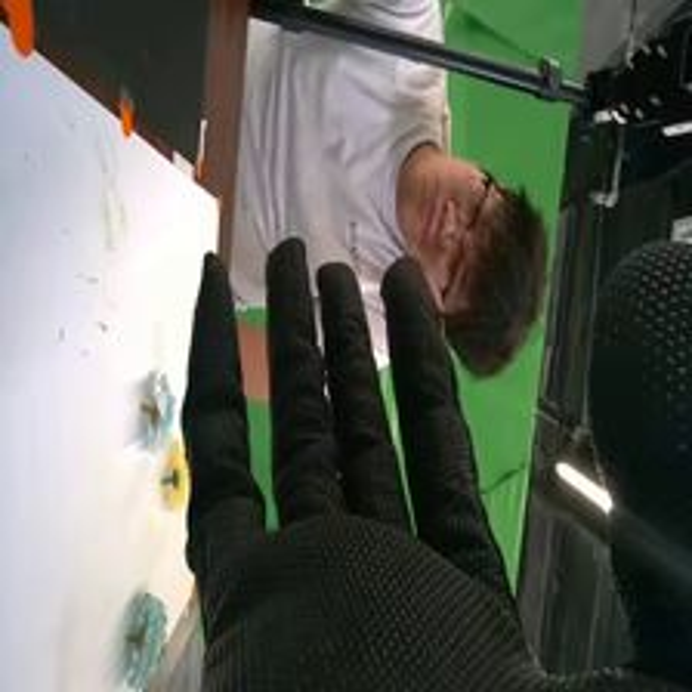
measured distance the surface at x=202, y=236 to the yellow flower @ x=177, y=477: 5.8 in
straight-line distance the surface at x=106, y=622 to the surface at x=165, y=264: 6.7 in
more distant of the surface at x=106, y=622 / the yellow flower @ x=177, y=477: The yellow flower @ x=177, y=477
